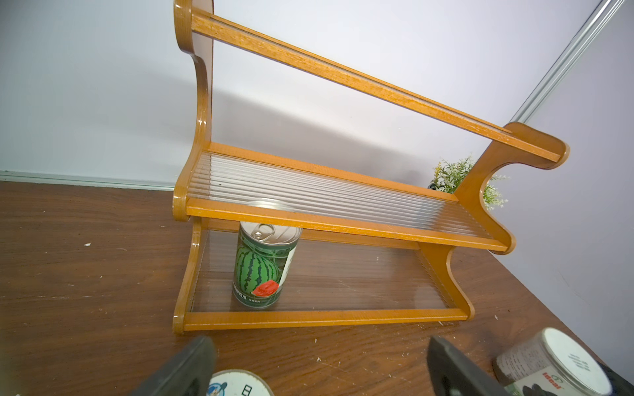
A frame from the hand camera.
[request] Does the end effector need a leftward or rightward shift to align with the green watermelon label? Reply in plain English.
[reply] The side of the gripper that the green watermelon label is on is the left.
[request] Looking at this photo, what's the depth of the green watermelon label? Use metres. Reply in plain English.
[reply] Judging by eye, the green watermelon label is 0.262 metres from the camera.
